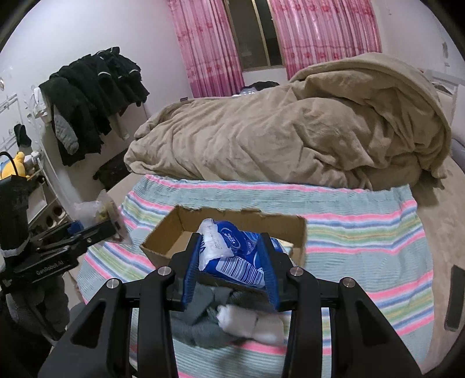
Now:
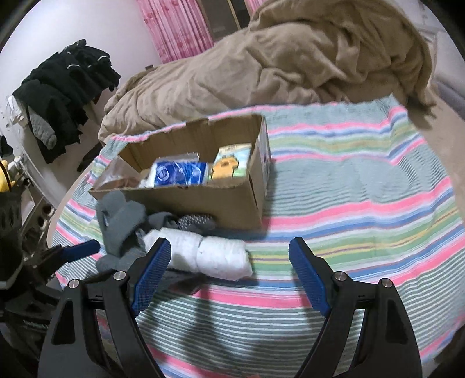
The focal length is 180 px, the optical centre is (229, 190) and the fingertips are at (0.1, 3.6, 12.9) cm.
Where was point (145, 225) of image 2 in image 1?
[213, 303]
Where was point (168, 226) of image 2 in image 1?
[230, 302]
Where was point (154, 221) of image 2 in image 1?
[219, 298]
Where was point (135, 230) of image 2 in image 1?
[206, 308]
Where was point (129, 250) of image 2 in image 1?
[201, 322]
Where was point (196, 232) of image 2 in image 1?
[251, 309]
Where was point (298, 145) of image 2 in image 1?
[325, 236]
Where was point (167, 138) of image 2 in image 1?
[218, 213]
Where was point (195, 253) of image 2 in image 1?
[252, 328]
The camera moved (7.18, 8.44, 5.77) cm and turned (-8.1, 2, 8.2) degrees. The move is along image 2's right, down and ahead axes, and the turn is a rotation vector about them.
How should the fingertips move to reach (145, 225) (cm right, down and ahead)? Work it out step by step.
Same point in image 1: (213, 303)
Lens distortion: too large to triangulate
Depth by eye ≈ 15.1 cm
Right of the camera ≈ -7.8 cm
Down from the camera ≈ 3.2 cm
Offset = (right, down, depth) - fingertips = (-7.8, 3.2, 15.1) - (0.1, 3.6, 12.9) = (-7.9, -0.4, 2.2) cm
Between the fingers? no
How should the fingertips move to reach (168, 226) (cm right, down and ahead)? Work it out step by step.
Same point in image 1: (230, 302)
Lens distortion: too large to triangulate
Depth by eye ≈ 16.0 cm
Right of the camera ≈ -5.8 cm
Down from the camera ≈ 3.3 cm
Offset = (right, down, depth) - fingertips = (-5.8, 3.3, 16.0) - (0.1, 3.6, 12.9) = (-5.9, -0.3, 3.1) cm
Between the fingers? no
